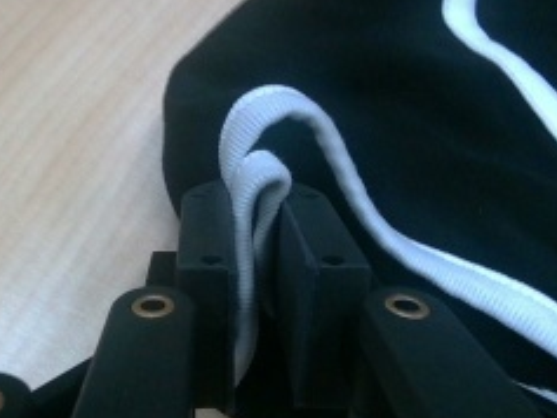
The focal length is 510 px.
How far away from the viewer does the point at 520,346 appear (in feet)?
0.30

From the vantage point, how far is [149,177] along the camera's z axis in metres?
0.13

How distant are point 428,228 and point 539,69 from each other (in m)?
0.07

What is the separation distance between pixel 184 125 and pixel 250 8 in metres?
0.06

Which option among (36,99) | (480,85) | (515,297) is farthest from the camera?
(36,99)

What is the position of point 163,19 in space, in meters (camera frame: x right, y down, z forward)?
(-0.037, -0.060, 0.156)

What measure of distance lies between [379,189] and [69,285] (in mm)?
73

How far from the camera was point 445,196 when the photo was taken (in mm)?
104

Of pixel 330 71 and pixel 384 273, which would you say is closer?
pixel 384 273

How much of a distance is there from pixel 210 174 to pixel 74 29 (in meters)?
0.09

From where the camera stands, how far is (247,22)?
14.9cm

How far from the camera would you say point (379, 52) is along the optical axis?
0.425 ft

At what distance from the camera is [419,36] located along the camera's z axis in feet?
0.43

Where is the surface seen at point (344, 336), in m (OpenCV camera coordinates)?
(0.009, 0.018, 0.075)

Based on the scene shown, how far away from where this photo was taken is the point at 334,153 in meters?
0.11

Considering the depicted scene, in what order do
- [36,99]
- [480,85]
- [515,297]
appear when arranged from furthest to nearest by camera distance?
[36,99], [480,85], [515,297]

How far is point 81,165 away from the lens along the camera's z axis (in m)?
0.13

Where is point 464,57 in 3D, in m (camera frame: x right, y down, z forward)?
(0.042, -0.035, 0.122)

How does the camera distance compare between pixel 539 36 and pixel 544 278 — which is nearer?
pixel 544 278

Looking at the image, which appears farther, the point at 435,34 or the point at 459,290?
the point at 435,34

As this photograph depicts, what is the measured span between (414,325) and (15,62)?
0.462 feet

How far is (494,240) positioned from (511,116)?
0.093 feet

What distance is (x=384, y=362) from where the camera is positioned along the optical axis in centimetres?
6.4
